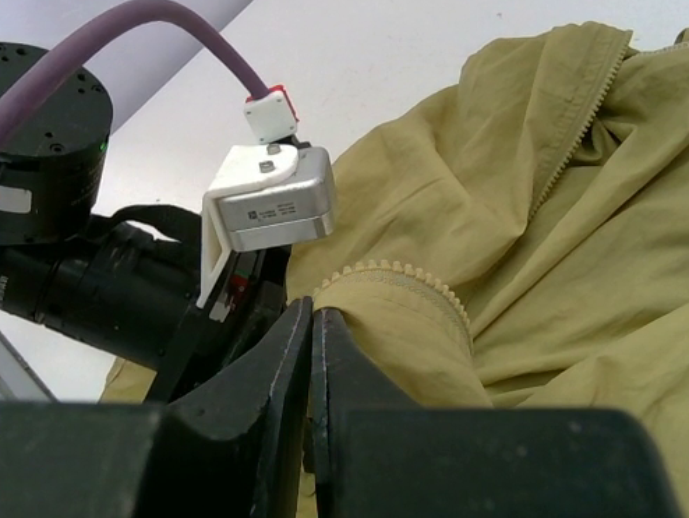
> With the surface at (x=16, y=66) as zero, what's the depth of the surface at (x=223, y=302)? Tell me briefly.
About 1.5 inches.
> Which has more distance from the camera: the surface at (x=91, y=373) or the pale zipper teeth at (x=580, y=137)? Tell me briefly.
Probably the surface at (x=91, y=373).
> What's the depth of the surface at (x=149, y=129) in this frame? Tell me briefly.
Maybe 29.4 inches.
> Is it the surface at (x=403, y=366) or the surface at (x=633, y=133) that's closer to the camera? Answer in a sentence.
The surface at (x=403, y=366) is closest.
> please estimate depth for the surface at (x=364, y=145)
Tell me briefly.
Around 16.6 inches.
